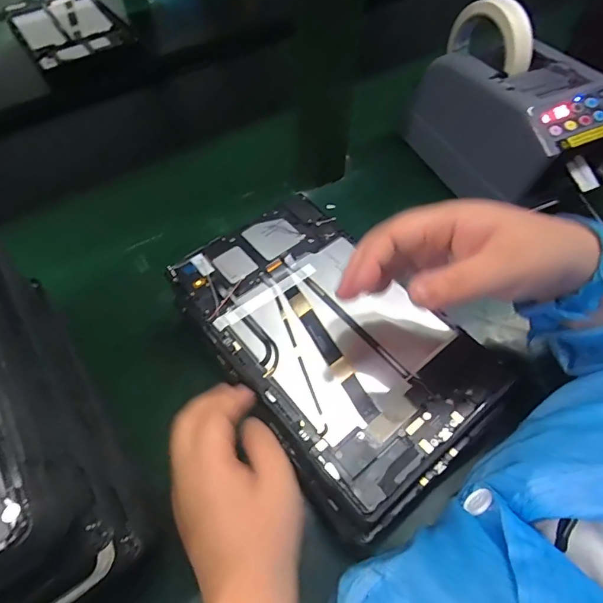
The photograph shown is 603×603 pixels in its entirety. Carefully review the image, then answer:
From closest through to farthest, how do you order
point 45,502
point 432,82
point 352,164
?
point 45,502 → point 432,82 → point 352,164

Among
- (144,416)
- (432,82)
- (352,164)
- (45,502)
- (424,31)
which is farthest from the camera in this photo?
(424,31)

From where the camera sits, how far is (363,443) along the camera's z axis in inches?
11.18

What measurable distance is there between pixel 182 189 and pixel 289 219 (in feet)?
0.68

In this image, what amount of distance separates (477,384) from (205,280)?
287 mm

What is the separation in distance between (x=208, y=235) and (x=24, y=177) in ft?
1.52

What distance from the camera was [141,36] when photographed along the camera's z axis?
964 mm

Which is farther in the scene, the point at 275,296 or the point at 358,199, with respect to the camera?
the point at 358,199

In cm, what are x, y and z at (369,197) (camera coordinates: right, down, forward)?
(8.1, -12.4, 51.7)

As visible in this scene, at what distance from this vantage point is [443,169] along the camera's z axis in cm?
51.2

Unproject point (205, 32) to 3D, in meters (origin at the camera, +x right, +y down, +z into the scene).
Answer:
(-0.296, -0.829, 1.323)

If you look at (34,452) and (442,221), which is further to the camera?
(442,221)

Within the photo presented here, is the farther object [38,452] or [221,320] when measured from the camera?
[221,320]

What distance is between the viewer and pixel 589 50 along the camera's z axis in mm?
508

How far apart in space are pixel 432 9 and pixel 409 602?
1014 mm

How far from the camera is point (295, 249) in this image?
375mm

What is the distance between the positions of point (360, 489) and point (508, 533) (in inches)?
3.39

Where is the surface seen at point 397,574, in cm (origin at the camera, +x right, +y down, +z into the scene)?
(4.9, 13.8, 22.3)

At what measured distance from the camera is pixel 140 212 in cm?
55.6

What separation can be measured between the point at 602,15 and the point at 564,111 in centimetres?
22.6

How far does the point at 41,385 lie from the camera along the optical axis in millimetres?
244

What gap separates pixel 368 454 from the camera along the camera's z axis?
281 mm

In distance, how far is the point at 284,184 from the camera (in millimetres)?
518
